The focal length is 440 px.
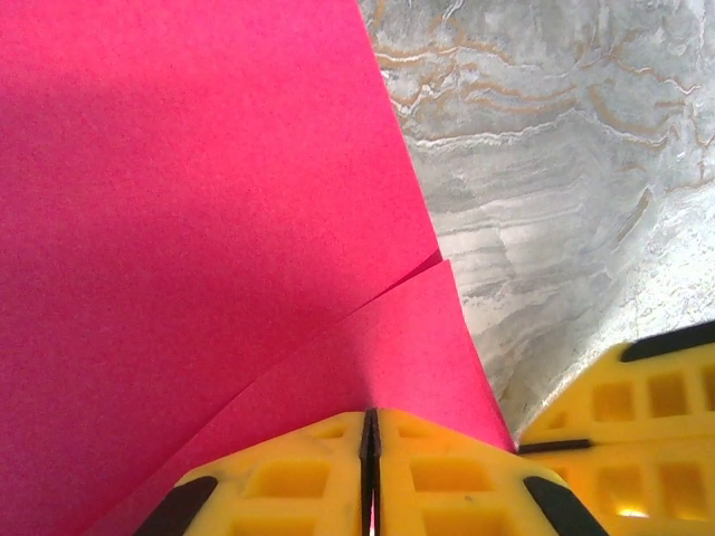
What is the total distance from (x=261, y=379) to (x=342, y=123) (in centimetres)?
4.7

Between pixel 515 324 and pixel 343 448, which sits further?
pixel 515 324

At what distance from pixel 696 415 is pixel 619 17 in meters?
0.108

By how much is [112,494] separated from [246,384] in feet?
0.083

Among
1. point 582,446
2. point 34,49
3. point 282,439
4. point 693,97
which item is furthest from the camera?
point 693,97

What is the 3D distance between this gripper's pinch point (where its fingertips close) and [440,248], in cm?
4.3

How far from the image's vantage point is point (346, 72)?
0.077 metres

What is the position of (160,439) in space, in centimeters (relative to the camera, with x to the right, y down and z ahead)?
(-3.2, 2.7, 6.9)

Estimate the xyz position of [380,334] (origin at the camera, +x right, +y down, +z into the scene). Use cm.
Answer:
(0.4, 1.4, 9.0)

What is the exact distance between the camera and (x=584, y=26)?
0.115m

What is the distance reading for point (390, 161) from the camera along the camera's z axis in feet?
0.280

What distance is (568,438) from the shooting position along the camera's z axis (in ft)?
0.346

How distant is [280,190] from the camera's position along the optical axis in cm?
7.4

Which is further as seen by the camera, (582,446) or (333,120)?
(582,446)

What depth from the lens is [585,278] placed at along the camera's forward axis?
5.33 inches

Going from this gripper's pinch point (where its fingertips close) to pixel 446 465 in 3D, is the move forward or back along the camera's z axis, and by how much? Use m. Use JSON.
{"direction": "back", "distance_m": 0.024}

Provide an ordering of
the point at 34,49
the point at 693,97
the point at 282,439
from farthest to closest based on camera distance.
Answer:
the point at 693,97, the point at 282,439, the point at 34,49

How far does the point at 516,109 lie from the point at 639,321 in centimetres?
10.4

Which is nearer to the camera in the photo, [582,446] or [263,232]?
[263,232]

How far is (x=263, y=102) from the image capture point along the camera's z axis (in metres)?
0.070

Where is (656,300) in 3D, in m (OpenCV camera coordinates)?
(0.113, 0.012, 0.167)

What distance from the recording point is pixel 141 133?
0.061 meters

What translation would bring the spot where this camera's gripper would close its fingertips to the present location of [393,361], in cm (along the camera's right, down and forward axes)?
(0.5, -1.5, 0.0)

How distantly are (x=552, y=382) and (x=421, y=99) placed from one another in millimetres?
95

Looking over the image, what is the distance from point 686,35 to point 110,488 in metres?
0.202

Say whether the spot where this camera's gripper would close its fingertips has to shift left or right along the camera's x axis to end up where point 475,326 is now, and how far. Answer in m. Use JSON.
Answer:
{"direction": "right", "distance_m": 0.027}

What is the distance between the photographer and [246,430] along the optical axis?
3.03 inches
